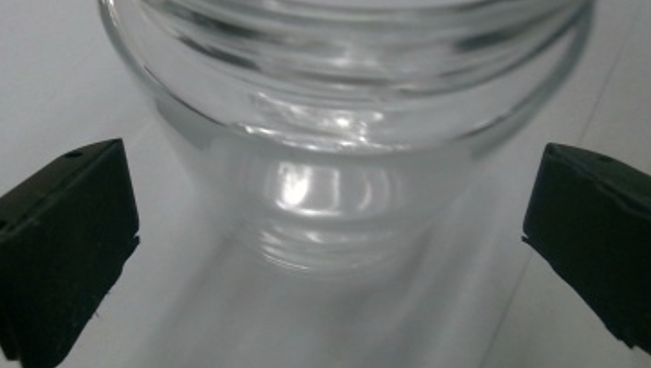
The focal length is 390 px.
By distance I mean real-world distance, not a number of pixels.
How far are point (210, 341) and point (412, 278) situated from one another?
0.07 m

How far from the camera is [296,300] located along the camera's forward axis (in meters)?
0.13

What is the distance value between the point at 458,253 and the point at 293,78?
0.318 ft

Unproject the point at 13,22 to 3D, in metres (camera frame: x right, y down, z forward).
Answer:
(-0.142, -0.074, 0.172)

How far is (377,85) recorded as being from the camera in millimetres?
169

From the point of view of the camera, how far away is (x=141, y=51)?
17.0cm

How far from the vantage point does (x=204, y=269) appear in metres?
0.13

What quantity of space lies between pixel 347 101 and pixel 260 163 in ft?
0.16

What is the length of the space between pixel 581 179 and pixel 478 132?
0.325 feet

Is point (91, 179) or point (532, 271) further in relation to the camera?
point (532, 271)

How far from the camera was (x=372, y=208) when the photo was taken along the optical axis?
0.14 m

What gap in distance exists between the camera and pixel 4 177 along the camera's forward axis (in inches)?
5.52

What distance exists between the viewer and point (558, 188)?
7.1 cm

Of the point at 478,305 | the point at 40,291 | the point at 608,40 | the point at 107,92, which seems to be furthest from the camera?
the point at 608,40

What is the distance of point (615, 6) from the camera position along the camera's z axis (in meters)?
0.20

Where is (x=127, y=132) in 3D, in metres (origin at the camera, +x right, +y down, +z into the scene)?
(-0.079, -0.020, 0.152)

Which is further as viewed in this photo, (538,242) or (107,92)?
(107,92)

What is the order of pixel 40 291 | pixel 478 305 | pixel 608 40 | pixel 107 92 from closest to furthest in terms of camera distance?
pixel 40 291, pixel 478 305, pixel 107 92, pixel 608 40

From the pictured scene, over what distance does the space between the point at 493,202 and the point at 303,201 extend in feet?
0.23

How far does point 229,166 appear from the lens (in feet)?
0.46

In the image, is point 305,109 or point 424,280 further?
point 305,109

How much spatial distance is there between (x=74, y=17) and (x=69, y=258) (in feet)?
0.53

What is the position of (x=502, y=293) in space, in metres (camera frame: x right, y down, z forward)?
(0.060, 0.037, 0.134)
